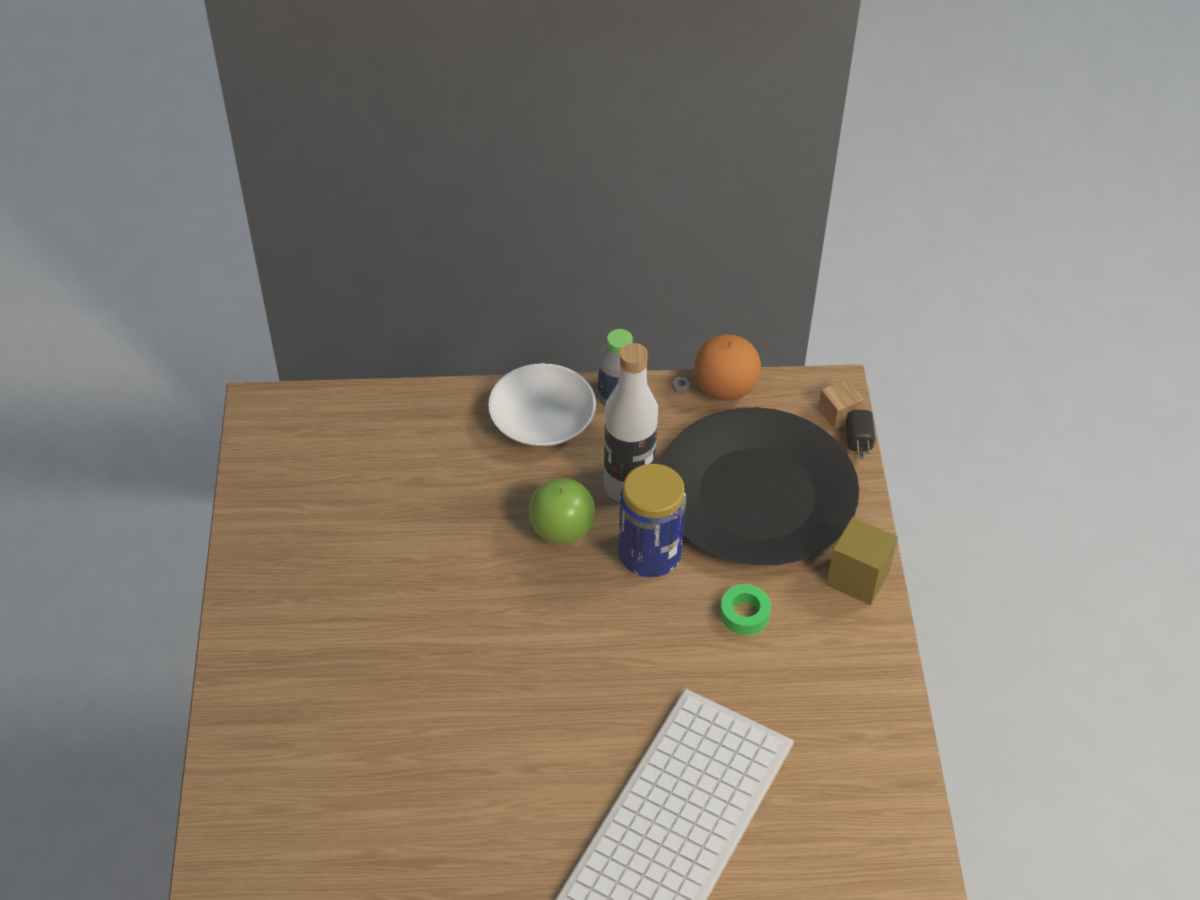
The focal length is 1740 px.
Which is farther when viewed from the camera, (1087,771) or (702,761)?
(1087,771)

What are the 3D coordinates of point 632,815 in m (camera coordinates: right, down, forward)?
(0.033, 0.374, 1.788)

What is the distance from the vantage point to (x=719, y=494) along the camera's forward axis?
6.783 ft

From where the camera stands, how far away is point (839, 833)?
1796 mm

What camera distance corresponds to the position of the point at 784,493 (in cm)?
207.0

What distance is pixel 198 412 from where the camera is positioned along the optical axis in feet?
10.125

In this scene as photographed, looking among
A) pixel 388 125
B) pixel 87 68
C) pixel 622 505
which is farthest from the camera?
pixel 87 68

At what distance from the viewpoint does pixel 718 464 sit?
2096 millimetres

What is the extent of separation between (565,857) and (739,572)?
40.5 cm

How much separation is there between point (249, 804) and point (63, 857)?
0.879 metres

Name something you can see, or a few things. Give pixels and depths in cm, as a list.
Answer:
- plate (763, 485): 207.7 cm

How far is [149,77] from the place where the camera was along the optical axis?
366.4cm

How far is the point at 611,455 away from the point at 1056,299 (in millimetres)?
1561

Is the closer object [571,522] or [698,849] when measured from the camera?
[698,849]

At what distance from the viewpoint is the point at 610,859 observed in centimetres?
176.0

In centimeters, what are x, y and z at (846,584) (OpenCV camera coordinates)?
(27.8, 15.2, 197.0)

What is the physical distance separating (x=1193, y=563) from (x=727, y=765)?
1381mm

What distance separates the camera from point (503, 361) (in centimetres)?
269.8
